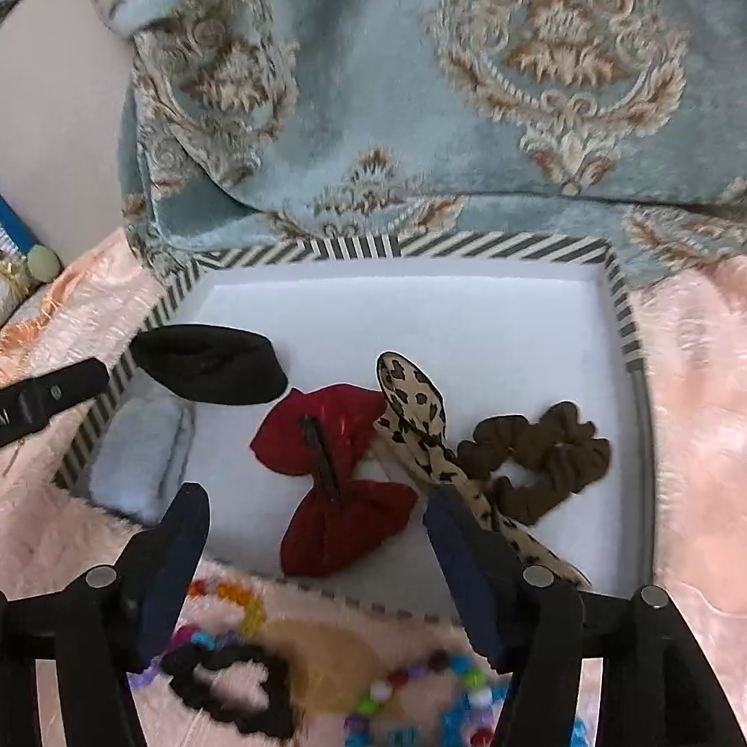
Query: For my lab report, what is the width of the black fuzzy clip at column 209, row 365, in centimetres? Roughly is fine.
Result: Around 5 cm.
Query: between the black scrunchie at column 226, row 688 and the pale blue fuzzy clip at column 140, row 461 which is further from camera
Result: The pale blue fuzzy clip.
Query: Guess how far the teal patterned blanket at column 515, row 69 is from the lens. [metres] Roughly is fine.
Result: Around 0.23 m.
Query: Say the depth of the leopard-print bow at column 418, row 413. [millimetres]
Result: Around 184 mm.
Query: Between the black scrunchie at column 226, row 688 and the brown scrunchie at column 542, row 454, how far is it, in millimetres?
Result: Around 185 mm.
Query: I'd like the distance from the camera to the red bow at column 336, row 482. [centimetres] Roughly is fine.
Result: Around 20 cm.
